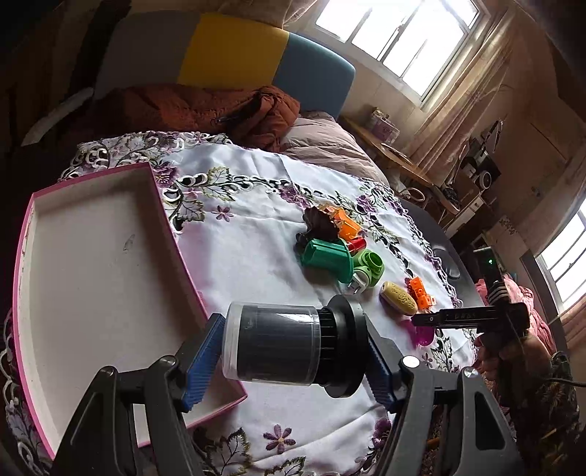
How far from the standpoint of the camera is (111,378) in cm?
5.5

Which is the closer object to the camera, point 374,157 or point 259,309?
point 259,309

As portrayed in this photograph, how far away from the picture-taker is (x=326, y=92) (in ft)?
2.651

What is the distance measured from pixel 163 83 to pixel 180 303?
2.635 feet

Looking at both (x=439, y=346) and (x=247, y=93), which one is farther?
(x=247, y=93)

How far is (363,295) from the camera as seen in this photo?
306mm

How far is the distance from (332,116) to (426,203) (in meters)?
1.214

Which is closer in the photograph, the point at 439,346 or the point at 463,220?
the point at 439,346

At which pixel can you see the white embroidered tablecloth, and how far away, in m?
[256, 227], 0.294 m

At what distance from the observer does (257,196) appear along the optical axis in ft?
1.105

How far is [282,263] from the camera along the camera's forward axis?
0.277 meters

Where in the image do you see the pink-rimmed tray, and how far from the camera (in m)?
(169,240), 0.198 m

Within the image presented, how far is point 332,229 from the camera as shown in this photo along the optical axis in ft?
0.970

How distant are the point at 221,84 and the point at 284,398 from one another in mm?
950

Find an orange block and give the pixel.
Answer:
(344, 223)

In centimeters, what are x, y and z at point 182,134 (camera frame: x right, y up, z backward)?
(-19.6, 22.5, -34.2)

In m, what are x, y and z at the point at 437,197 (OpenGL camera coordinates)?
(1.223, 0.478, -1.505)

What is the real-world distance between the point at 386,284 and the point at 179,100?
749 mm

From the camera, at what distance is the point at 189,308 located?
0.613 feet

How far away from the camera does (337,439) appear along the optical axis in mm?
161

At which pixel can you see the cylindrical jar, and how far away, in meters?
(289, 348), 0.092 meters
